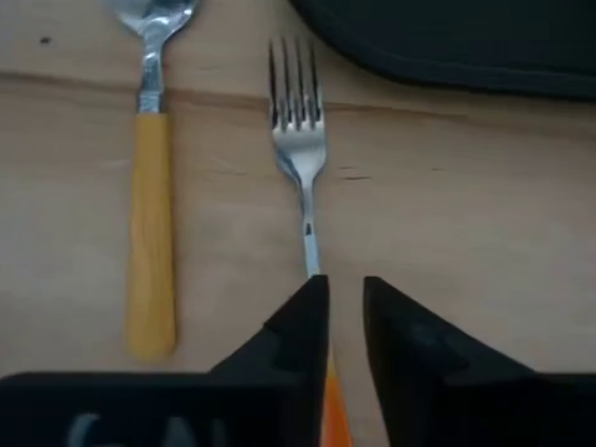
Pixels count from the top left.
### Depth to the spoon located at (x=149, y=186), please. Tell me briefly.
About 15.4 centimetres.

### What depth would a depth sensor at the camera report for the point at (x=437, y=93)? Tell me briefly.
Somewhere near 16.5 centimetres.

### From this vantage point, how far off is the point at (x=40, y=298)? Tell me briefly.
Somewhere near 15.9 centimetres.

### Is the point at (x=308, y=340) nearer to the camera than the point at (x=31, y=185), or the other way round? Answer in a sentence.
It's the point at (x=308, y=340).

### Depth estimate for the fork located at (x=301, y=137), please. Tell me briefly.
Estimated at 16.1 centimetres.

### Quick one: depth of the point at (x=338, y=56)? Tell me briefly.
Looks like 16.6 centimetres.

